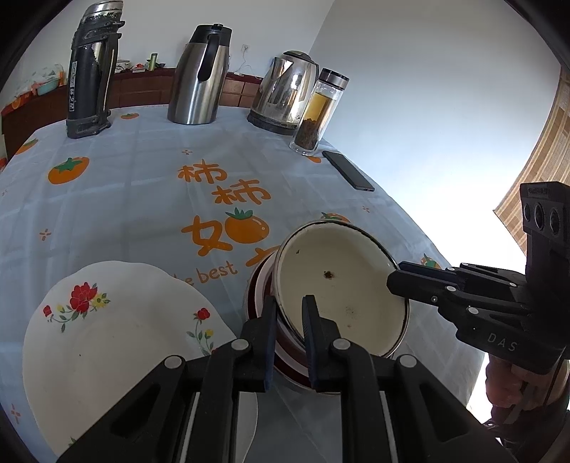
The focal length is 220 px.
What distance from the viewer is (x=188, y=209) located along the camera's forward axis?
248 mm

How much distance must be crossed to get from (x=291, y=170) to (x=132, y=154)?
29.9cm

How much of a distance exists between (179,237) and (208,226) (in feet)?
0.127

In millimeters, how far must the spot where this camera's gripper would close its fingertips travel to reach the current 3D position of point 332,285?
46

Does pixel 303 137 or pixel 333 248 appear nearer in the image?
pixel 333 248

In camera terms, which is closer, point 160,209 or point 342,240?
point 342,240

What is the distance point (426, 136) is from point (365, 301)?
63.17 inches

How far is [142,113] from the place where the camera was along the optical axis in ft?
1.334

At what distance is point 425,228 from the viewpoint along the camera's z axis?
134.2cm

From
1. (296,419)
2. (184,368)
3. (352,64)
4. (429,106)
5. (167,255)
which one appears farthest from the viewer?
(352,64)

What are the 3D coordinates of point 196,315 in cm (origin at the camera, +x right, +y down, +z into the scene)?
(-6.2, 4.7, 13.5)

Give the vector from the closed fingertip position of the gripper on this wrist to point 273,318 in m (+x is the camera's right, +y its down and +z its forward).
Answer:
(-0.007, 0.000, -0.030)

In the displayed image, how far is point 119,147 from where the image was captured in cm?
28.5

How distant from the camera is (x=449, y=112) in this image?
0.978m

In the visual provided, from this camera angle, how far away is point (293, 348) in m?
0.115

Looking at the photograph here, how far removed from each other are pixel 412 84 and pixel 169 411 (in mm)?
1945

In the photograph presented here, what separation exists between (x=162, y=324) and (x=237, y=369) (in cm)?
9.7

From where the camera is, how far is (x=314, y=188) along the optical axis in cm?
38.8

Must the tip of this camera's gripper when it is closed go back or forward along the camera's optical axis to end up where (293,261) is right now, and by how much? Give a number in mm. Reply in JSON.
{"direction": "forward", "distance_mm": 20}

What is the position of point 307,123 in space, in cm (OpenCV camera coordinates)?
(4.6, -27.9, 44.3)

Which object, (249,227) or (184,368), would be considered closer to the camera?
(184,368)

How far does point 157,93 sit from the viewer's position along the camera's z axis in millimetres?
1350

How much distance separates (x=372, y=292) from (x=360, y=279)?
0.014m

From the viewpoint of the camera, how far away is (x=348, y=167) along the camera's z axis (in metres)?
0.513

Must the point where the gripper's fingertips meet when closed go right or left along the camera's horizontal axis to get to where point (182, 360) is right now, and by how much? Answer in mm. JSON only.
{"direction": "left", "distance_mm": 39}

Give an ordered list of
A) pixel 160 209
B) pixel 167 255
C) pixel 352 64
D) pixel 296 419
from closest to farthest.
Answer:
pixel 296 419, pixel 167 255, pixel 160 209, pixel 352 64

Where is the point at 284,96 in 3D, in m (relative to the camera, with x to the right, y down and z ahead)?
(-0.008, -0.397, 0.485)
